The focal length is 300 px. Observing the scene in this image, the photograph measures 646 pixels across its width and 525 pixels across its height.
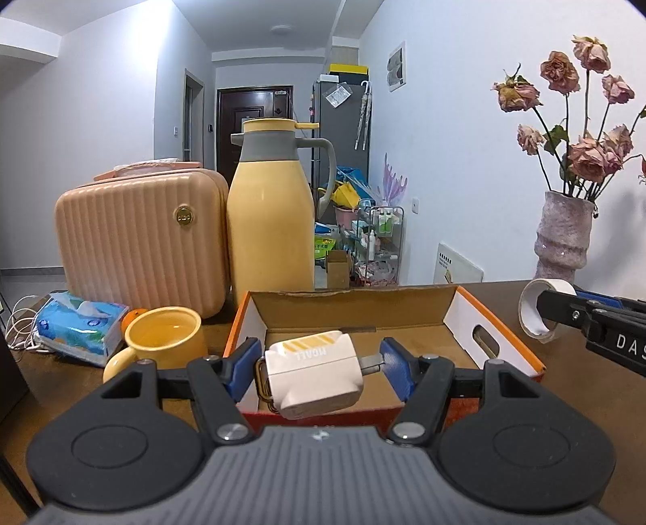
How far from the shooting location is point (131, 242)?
1.265 feet

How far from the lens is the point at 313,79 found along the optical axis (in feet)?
12.732

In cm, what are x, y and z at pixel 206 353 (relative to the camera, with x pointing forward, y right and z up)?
(33.2, -13.8, -10.0)

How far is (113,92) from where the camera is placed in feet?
6.188

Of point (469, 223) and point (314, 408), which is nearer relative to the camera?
point (314, 408)

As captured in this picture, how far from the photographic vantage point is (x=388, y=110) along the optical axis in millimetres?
2189

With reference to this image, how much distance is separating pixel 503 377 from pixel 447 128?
1596 millimetres

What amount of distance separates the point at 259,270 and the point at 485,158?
1110mm

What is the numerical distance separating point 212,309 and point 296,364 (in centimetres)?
35.7

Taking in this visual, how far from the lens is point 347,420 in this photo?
0.218 meters

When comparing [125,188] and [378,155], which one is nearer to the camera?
[125,188]

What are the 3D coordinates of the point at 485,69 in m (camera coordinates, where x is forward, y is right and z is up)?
(0.932, 0.694, 0.848)

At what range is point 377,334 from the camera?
17.40 inches

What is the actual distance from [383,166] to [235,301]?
2.264 metres

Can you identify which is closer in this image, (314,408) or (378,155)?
(314,408)

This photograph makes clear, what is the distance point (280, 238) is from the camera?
16.89 inches

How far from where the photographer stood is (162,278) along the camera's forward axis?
16.27 inches
